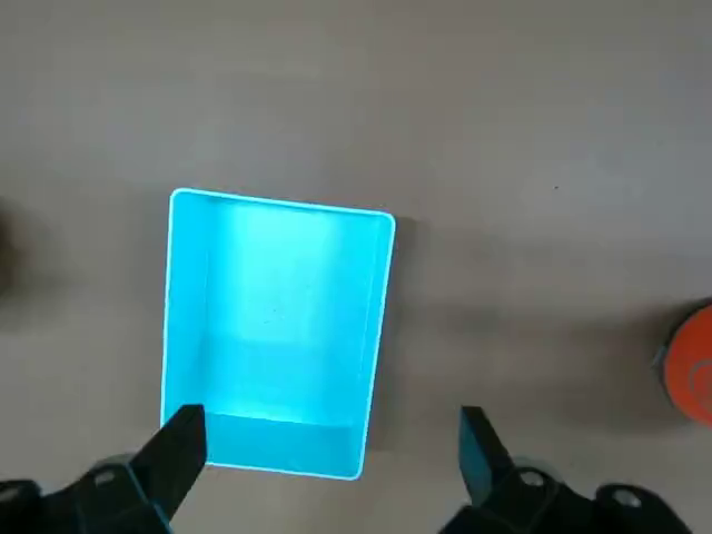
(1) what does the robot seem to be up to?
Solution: Can't tell for sure, but with the open gripper holding nothing near an empty container, it may be about to pick something up or place something.
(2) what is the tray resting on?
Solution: It's resting on a plain greyish-brown surface.
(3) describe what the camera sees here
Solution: Two black gripper fingers at the bottom edge, with an empty bright blue rectangular tray on a plain greyish-brown surface and a round orange-red object partly in view at the right edge.
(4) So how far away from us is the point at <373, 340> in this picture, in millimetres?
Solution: 516
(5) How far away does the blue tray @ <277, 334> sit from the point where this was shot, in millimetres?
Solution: 587
